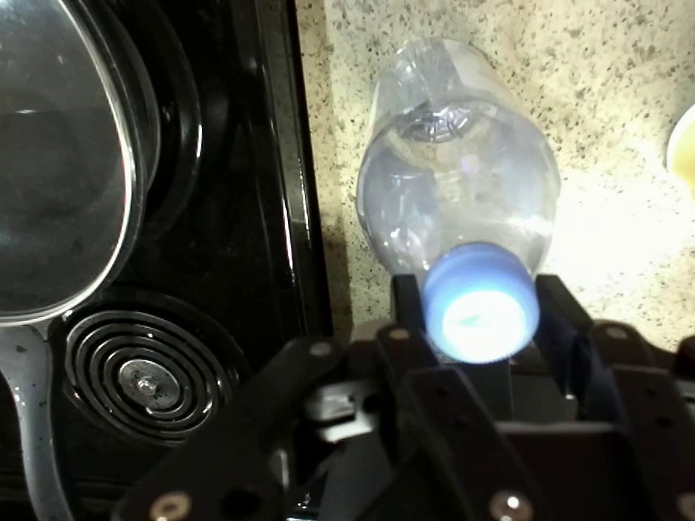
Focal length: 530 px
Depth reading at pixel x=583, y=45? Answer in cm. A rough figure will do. Around 33 cm.
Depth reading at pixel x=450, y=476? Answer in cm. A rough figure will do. Around 7 cm.
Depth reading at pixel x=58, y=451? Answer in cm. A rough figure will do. Around 39 cm.
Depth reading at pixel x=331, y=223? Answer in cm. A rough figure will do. Around 42 cm.
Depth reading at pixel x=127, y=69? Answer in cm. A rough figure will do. Around 28 cm.
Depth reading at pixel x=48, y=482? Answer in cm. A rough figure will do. Around 39 cm.
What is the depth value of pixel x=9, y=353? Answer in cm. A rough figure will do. The camera is 37 cm from pixel x=9, y=353.
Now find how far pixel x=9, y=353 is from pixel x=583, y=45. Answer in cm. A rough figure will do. Estimated: 43 cm.
